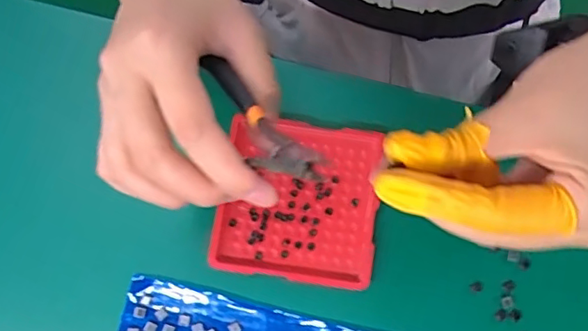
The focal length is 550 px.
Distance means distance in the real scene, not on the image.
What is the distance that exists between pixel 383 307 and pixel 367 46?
0.241 metres

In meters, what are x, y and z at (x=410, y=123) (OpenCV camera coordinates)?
(0.075, -0.027, 0.358)

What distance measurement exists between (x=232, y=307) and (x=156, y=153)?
0.154m

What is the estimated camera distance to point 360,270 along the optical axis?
347 millimetres

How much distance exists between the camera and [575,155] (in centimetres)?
20.1

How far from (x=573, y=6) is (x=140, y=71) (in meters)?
0.496

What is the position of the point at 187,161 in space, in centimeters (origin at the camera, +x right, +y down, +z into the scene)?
(-4.4, -0.2, 22.8)

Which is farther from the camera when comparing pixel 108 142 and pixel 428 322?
pixel 428 322

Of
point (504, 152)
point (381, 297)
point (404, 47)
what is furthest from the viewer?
point (404, 47)

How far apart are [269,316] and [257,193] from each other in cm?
14.0

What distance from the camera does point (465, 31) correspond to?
18.45 inches

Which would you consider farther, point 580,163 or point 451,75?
point 451,75

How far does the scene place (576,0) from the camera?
0.561m

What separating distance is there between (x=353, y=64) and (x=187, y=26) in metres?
0.281

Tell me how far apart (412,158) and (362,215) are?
5.80 inches

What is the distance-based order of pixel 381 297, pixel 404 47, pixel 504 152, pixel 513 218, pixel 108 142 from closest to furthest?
pixel 513 218 < pixel 504 152 < pixel 108 142 < pixel 381 297 < pixel 404 47

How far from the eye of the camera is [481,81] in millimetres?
515

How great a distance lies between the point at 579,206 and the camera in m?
0.192

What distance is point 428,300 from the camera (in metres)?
0.345

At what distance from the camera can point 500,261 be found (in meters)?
0.351

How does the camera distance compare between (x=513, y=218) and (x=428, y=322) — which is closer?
(x=513, y=218)

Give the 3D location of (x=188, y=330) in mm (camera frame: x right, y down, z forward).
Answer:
(-66, 103, 344)

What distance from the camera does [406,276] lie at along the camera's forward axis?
0.345 meters
